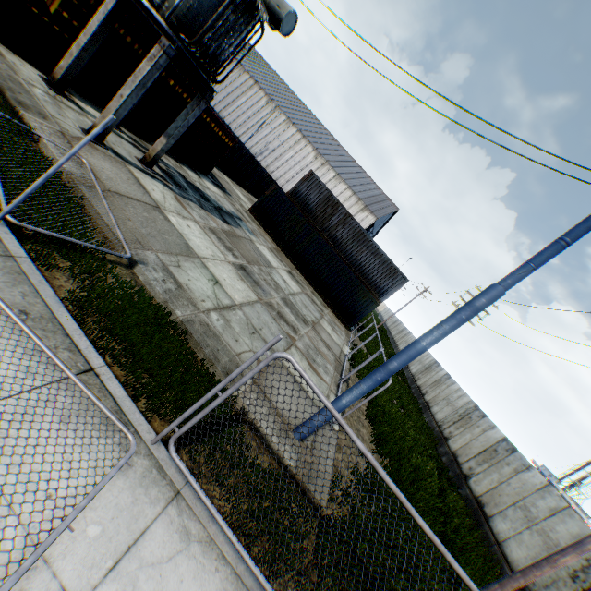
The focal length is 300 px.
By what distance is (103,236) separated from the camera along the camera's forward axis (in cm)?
623

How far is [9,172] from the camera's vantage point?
507 cm

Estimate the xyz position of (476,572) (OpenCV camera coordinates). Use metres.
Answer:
(5.26, 8.02, 8.57)

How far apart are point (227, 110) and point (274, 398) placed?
56941mm

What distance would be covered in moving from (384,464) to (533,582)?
5858mm

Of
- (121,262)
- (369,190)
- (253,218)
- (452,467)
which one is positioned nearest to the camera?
(121,262)

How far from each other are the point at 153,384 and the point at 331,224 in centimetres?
2206

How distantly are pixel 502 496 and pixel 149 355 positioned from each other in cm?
1589

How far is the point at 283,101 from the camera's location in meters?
54.0

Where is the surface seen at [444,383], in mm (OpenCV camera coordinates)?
(12530, 7410, 24828)

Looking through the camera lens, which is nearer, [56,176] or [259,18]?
[56,176]

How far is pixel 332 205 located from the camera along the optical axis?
24516 millimetres

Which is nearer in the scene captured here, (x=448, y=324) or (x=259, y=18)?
(x=448, y=324)

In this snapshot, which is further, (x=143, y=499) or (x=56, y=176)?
(x=56, y=176)

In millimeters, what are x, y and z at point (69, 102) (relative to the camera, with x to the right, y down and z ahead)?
(-7085, -6042, 9273)

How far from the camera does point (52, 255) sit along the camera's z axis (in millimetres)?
4699

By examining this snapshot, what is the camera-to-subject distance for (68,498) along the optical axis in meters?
2.73

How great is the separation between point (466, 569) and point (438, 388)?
18.4 meters

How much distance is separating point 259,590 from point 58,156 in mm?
8778

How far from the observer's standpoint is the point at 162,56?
26.6 feet

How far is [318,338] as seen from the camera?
13.8m

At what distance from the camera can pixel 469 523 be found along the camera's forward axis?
1224cm

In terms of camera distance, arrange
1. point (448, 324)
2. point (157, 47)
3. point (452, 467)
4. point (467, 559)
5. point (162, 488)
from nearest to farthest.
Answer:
point (162, 488) < point (448, 324) < point (157, 47) < point (467, 559) < point (452, 467)
